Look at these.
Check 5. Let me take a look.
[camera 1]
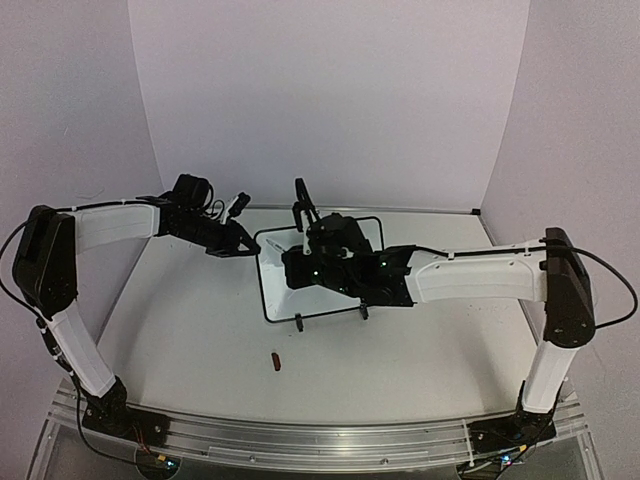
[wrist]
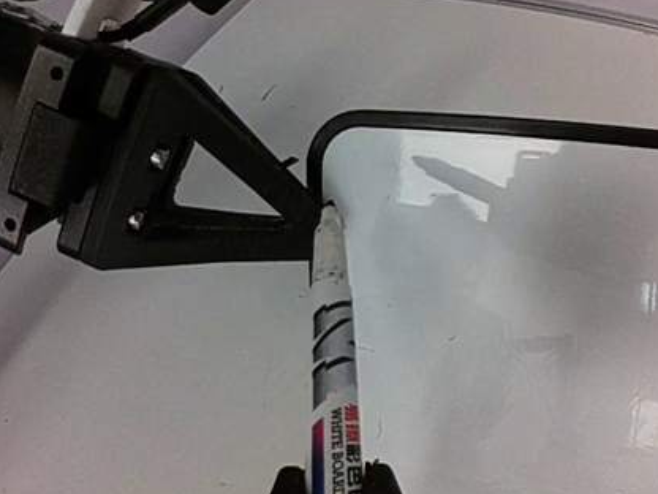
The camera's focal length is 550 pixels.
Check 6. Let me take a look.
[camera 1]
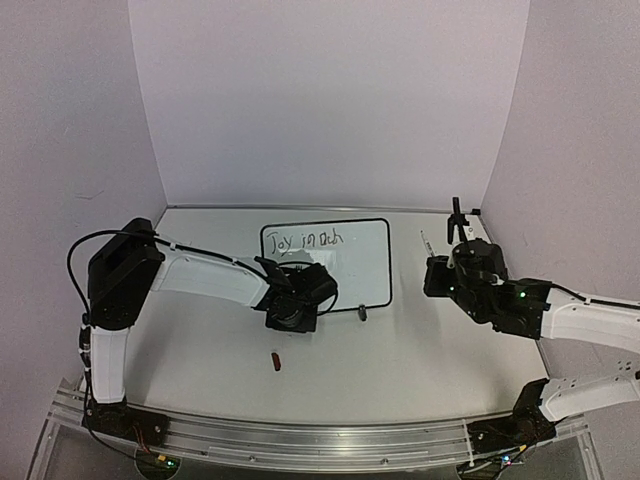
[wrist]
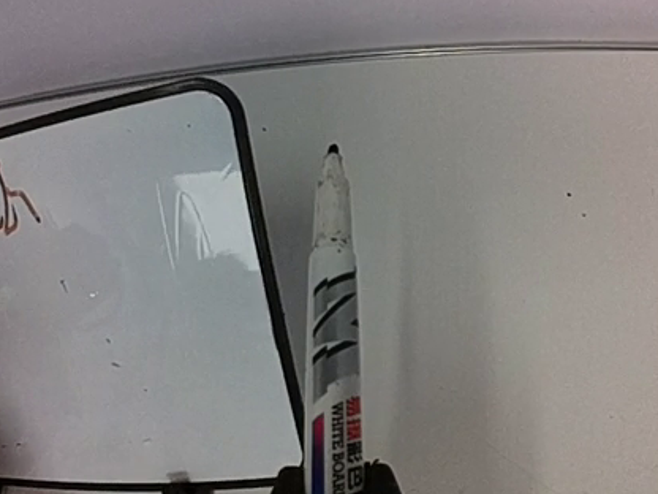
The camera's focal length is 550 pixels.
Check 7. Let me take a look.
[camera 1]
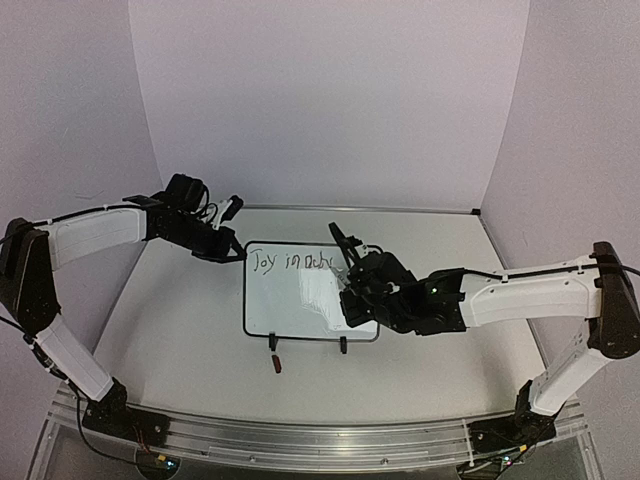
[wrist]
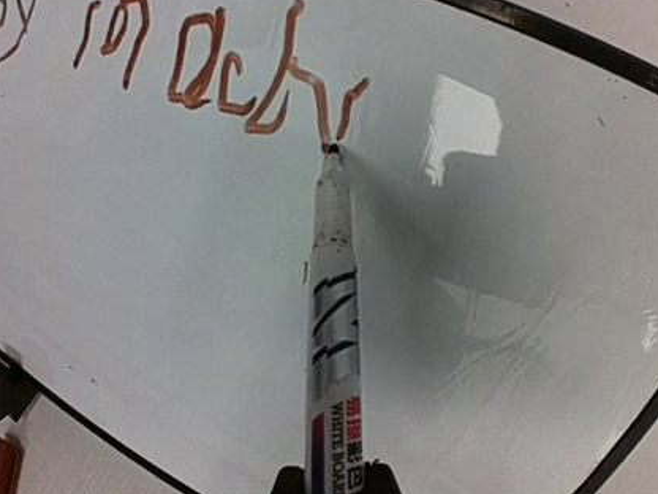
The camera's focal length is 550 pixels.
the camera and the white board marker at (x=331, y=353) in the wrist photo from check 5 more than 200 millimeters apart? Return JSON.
{"answer": false}
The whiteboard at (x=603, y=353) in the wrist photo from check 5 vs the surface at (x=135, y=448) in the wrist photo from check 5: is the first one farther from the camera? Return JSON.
{"answer": false}
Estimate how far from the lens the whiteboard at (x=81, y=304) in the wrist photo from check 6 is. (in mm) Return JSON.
{"answer_mm": 258}
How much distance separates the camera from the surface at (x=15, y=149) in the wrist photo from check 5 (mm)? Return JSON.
{"answer_mm": 134}
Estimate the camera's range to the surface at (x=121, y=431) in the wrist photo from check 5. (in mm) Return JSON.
{"answer_mm": 354}
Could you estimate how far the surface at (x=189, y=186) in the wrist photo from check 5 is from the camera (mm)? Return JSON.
{"answer_mm": 472}
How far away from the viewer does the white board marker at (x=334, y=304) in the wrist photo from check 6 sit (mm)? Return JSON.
{"answer_mm": 105}
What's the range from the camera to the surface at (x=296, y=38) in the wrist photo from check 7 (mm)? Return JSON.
{"answer_mm": 133}
